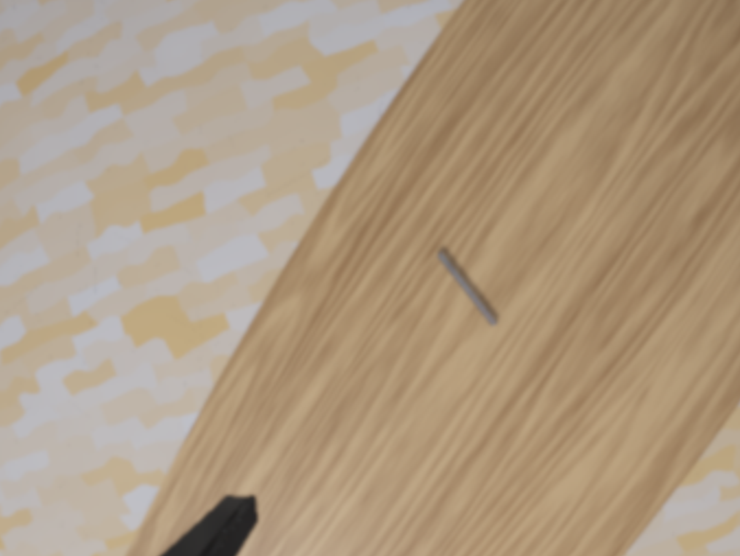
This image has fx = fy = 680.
> Does pixel (412, 395) sit beyond the 70cm mark from the camera? True or false?
False
> What's the distance from my viewpoint to pixel (649, 86)? Round it.
Looks like 38cm.
> how far away is pixel (97, 106) from the camera in this shot
Round it.
The camera is 41cm from pixel (97, 106).
> the camera and pixel (123, 211) less than 80cm apart? True or false?
True
